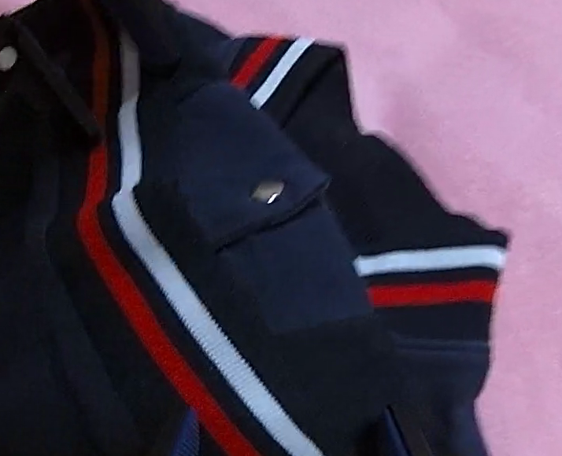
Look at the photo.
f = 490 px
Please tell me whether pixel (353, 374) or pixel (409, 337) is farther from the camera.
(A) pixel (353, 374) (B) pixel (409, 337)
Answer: (B) pixel (409, 337)
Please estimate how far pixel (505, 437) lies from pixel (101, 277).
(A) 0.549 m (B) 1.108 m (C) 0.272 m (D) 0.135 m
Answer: (D) 0.135 m
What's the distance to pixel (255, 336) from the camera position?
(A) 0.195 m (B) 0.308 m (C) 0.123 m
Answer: (C) 0.123 m
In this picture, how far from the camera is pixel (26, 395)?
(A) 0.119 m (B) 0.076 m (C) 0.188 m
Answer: (A) 0.119 m
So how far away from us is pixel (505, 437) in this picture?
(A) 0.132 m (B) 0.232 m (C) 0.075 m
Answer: (A) 0.132 m
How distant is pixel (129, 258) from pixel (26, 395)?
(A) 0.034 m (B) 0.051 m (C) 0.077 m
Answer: (B) 0.051 m
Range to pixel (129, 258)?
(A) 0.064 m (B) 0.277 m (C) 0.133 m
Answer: (C) 0.133 m
